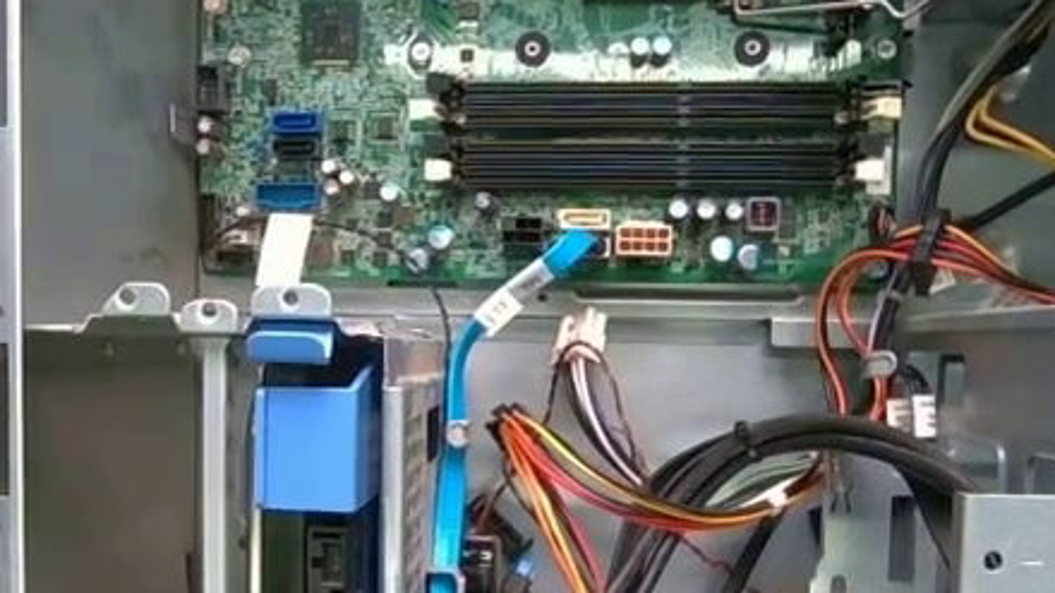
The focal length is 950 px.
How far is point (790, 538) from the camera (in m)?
0.345
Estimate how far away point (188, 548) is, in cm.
34.9
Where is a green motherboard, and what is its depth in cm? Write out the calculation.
Pixel: (471, 46)
Edge pixels: (205, 46), (900, 46)
Size in the image = 900 - 205 = 695 px
Physical size: about 24.1 cm
Distance = focal length * physical size / size in the image = 950 * 24.1 / 695 = 32.9 cm
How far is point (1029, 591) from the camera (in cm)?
18.3
